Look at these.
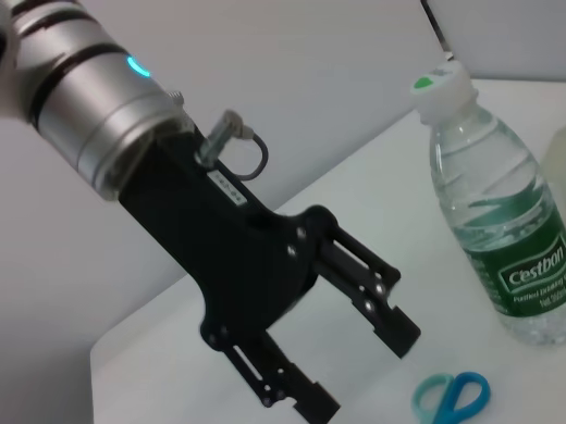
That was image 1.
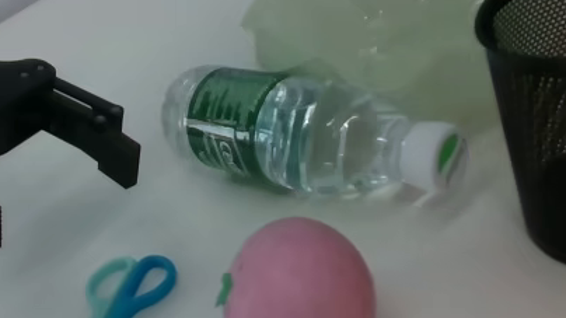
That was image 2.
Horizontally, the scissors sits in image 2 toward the left.
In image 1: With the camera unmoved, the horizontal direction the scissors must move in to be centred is left.
